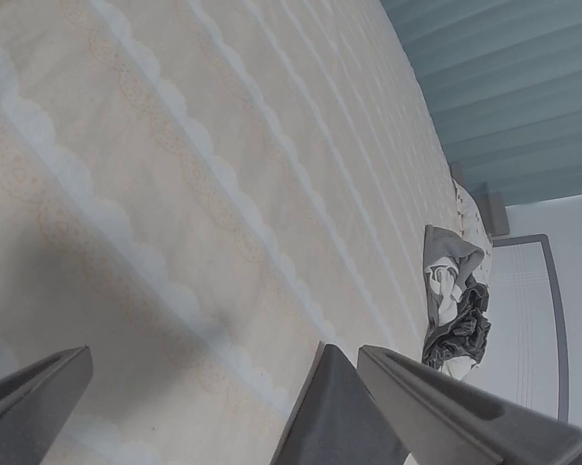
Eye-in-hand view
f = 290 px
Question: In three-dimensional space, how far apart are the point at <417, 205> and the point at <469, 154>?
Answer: About 131.1 centimetres.

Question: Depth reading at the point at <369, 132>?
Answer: About 41.9 centimetres.

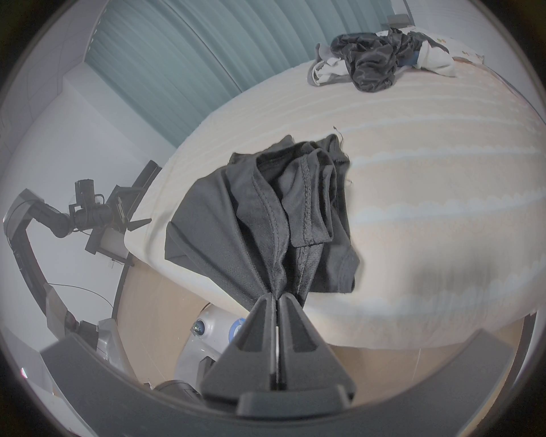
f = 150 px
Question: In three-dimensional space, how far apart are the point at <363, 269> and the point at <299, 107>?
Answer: About 36.8 centimetres.

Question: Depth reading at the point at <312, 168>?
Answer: About 11.6 centimetres.

